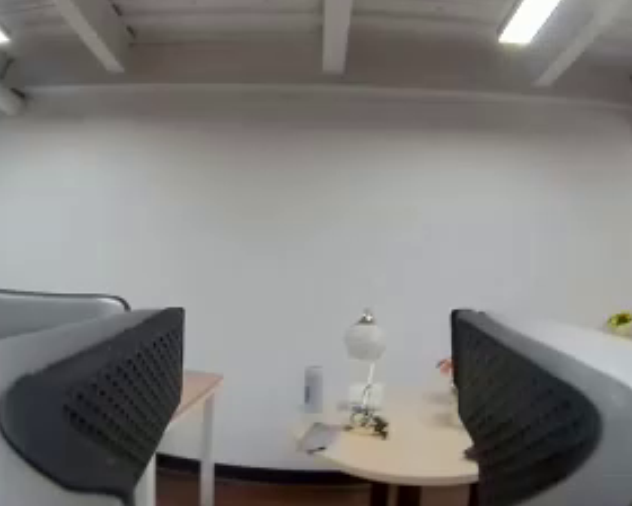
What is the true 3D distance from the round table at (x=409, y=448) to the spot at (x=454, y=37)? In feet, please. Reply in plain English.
The real-world distance between the round table at (x=409, y=448) and the spot at (x=454, y=37) is approximately 9.0 ft.
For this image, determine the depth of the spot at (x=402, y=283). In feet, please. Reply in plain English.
From the viewpoint of this photo, the spot at (x=402, y=283) is 7.6 ft away.
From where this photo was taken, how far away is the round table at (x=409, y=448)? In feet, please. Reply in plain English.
The distance between the camera and the round table at (x=409, y=448) comes out to 3.5 ft.
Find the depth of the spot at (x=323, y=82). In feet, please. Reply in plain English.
The estimated depth of the spot at (x=323, y=82) from the camera is 7.7 ft.
